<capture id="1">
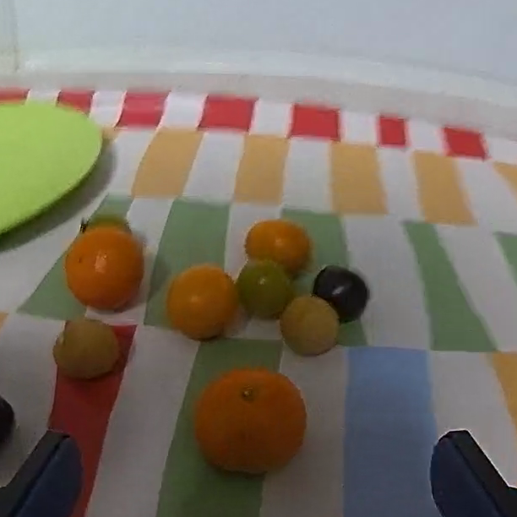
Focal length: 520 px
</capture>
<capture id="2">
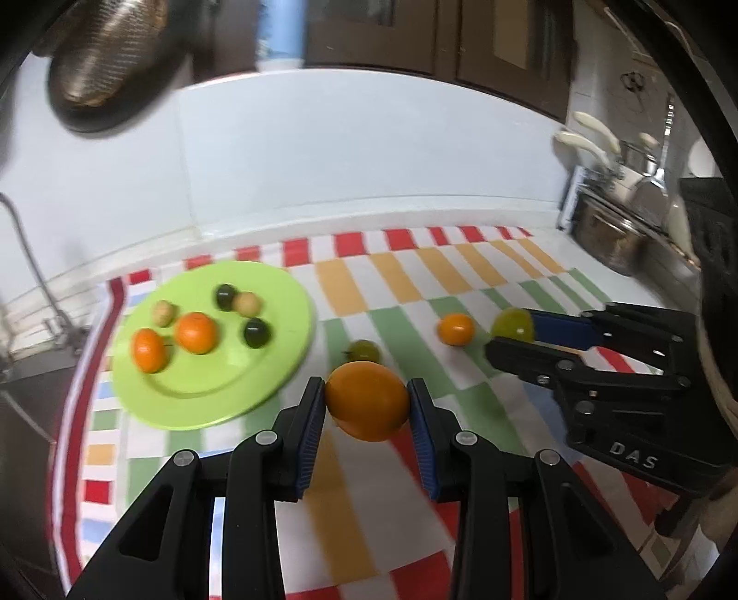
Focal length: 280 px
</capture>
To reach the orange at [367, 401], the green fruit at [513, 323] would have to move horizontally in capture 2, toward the left.
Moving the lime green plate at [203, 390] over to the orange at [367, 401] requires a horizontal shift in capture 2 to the right.
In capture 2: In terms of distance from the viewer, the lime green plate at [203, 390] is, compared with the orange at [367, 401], farther.
